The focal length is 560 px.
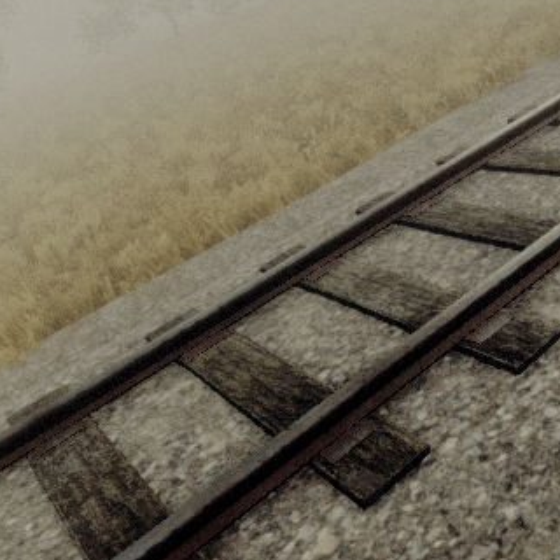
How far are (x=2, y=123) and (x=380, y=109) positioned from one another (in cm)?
1922

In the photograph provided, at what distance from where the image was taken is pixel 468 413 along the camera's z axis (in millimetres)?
3092

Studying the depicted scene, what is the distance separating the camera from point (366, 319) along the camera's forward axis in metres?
4.10

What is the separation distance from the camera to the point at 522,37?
1183 centimetres

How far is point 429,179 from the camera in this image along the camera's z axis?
5.42 m

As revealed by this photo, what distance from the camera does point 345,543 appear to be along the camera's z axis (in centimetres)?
256

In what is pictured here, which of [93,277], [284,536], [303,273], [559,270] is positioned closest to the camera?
[284,536]

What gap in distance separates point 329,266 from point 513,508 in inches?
99.5

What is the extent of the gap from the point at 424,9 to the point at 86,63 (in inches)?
1200

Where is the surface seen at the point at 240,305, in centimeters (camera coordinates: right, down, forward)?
(-33, 21, 446)

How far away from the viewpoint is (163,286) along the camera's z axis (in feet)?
18.9

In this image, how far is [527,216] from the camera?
15.5 feet

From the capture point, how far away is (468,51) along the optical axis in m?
11.2

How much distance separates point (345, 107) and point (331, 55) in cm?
443

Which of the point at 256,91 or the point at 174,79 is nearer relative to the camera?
the point at 256,91

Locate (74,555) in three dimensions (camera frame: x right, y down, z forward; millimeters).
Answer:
(-1108, 1480, 2822)

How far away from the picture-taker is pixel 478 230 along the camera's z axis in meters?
4.71

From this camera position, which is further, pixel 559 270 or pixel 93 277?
pixel 93 277

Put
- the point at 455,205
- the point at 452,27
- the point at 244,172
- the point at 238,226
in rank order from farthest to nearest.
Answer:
the point at 452,27, the point at 244,172, the point at 238,226, the point at 455,205

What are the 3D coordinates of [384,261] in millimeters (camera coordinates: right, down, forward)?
(842, -137, 4761)

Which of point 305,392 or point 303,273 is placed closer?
point 305,392

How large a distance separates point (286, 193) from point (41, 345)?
12.2ft

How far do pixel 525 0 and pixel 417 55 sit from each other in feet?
10.7
